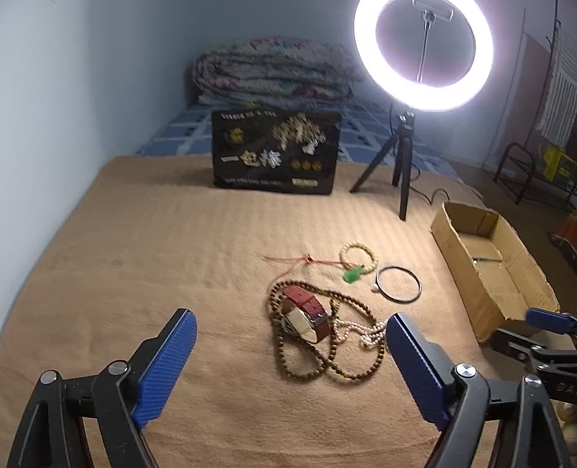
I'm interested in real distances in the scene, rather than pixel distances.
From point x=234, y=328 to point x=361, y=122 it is 104.0 cm.
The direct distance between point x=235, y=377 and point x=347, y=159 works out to 62.1 cm.
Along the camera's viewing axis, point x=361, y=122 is 106.1 cm out.
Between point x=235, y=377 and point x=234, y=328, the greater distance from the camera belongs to point x=234, y=328.
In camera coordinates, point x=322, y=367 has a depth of 25.9 cm.
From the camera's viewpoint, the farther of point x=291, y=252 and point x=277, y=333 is point x=291, y=252.
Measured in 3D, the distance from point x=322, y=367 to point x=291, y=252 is 17.9 cm.
